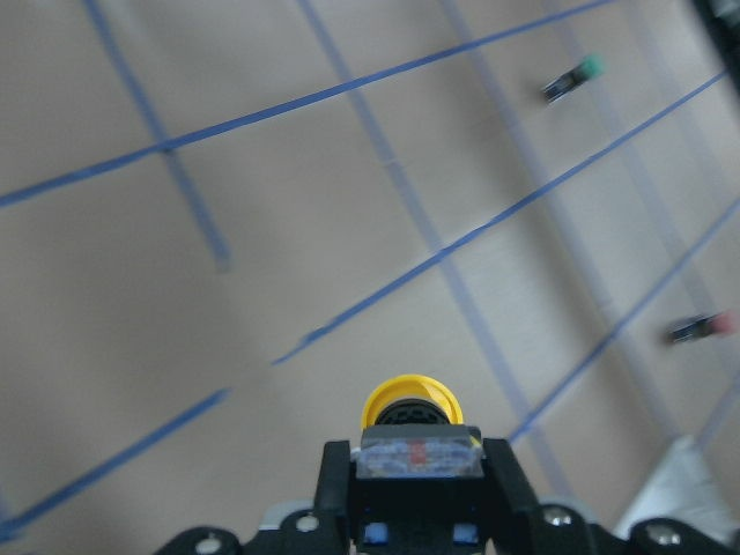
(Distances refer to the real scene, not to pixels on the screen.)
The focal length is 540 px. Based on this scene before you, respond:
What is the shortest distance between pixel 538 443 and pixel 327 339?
305 mm

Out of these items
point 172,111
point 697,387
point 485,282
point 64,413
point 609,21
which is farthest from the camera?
point 609,21

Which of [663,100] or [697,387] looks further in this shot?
[663,100]

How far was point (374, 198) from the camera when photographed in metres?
0.639

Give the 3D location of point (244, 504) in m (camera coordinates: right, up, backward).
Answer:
(-0.120, -0.204, -0.482)

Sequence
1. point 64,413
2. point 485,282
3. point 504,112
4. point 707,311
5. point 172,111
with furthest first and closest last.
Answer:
1. point 707,311
2. point 504,112
3. point 485,282
4. point 172,111
5. point 64,413

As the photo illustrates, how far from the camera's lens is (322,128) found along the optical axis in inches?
24.45

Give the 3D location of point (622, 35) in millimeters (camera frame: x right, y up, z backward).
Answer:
(456, 453, -1011)

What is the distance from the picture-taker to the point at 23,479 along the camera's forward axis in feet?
1.339

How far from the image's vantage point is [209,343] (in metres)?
0.504

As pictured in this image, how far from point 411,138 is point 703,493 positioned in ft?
2.239

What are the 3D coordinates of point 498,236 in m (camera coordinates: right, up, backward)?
(0.161, 0.054, -0.728)

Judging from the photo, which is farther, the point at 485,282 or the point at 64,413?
the point at 485,282

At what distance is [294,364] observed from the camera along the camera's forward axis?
1.770 ft

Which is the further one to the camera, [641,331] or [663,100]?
[663,100]

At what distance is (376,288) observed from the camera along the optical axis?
0.611 m

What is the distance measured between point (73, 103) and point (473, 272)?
1.545 feet

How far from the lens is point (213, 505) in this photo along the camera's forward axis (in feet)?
1.539

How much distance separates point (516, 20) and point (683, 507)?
775mm

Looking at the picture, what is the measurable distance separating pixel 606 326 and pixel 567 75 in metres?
0.390

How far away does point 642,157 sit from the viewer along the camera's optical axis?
3.104 ft

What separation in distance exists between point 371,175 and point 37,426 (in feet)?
1.364

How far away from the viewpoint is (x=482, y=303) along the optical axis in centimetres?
68.5
